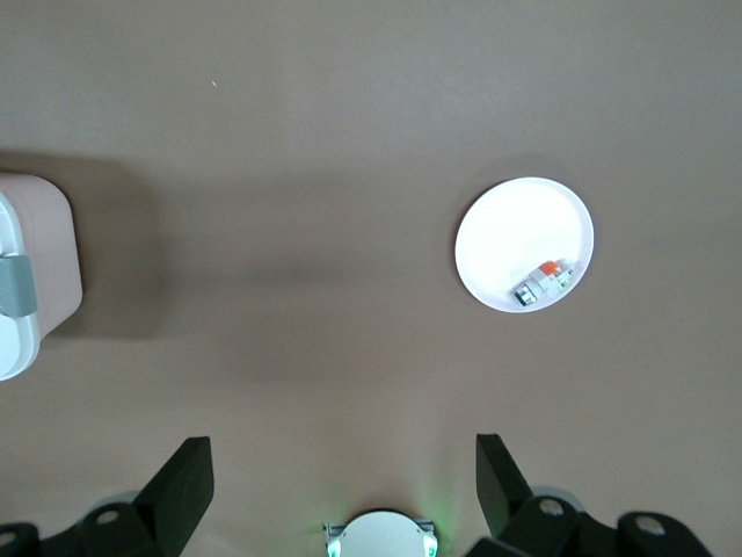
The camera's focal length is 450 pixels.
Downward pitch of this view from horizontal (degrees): 72°
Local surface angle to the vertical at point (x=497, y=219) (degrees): 88°
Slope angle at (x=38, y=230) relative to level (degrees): 79°
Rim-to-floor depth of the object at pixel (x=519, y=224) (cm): 1.2 cm
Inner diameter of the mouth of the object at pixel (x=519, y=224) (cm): 17.4 cm
